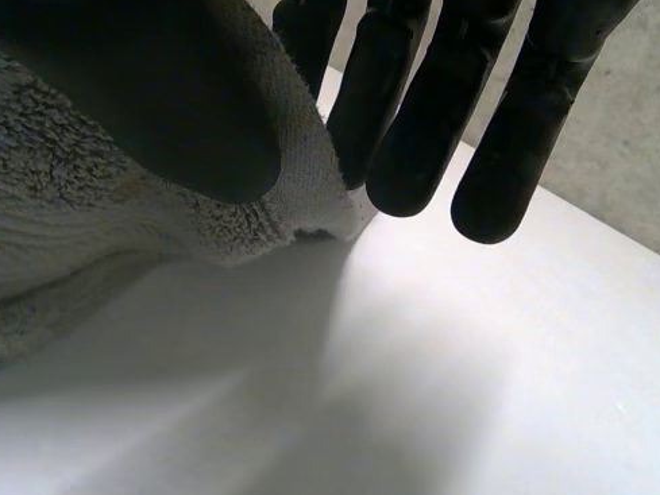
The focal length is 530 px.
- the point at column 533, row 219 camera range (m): 0.53
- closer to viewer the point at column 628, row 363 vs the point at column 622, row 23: point at column 628, row 363
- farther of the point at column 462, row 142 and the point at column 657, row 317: point at column 462, row 142
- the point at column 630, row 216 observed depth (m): 0.59
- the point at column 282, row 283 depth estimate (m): 0.33
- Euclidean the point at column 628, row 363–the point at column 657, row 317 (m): 0.09
